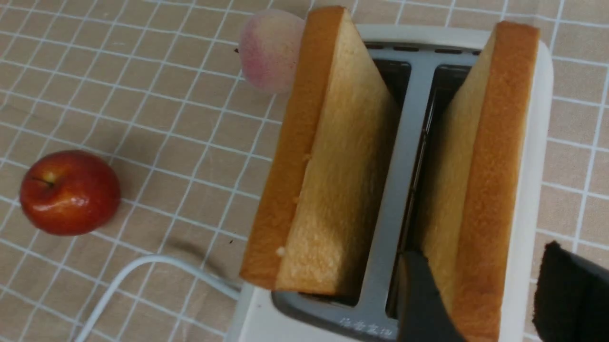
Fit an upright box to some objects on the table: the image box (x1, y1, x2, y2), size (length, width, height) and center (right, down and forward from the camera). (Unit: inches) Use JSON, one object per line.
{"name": "red apple", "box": [20, 150, 120, 236], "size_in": [3.0, 2.1, 3.1], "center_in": [-8.0, 1.0, 15.9]}

